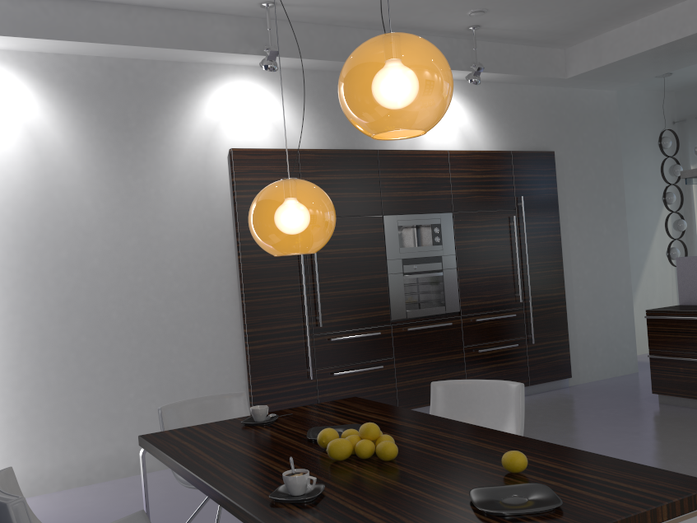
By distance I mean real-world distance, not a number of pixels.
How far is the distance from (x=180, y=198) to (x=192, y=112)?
71 centimetres

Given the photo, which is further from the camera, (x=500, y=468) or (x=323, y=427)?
(x=323, y=427)

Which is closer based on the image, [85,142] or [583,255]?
[85,142]

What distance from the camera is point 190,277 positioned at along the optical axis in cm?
581

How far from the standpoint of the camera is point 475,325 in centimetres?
712

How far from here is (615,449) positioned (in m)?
5.24

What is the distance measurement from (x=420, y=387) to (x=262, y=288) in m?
1.82

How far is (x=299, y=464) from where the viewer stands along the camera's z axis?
2553mm

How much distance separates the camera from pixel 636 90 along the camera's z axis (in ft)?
32.1

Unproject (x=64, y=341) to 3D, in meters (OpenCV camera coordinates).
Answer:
(-2.08, 0.59, 5.33)

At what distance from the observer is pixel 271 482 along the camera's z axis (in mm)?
2358

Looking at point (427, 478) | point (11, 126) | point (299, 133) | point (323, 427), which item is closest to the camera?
point (427, 478)

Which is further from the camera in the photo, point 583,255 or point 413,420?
point 583,255

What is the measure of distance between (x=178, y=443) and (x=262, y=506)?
1.01 metres

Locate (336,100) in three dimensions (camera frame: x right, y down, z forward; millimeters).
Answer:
(-111, -1432, 6535)

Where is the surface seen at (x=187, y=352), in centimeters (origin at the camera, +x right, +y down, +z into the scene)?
(-128, 72, 577)

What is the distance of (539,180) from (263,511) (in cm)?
617

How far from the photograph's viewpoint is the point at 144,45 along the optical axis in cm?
541

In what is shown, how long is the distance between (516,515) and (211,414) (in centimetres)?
246

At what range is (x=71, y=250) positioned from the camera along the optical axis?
5380 millimetres

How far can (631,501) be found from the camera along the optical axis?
1929 mm

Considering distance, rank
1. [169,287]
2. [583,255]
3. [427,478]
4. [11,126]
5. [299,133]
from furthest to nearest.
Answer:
1. [583,255]
2. [299,133]
3. [169,287]
4. [11,126]
5. [427,478]

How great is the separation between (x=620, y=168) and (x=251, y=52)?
15.1ft
